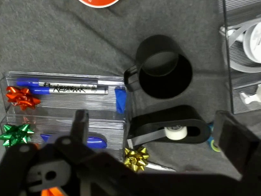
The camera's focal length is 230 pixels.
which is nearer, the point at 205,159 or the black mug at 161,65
The black mug at 161,65.

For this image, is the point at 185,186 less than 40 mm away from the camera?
Nope.

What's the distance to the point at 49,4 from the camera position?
39.1 cm.

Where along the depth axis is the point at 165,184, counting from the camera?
9.0 cm.

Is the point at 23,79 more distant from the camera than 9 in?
Yep.

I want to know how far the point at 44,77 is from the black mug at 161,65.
23.1 cm.

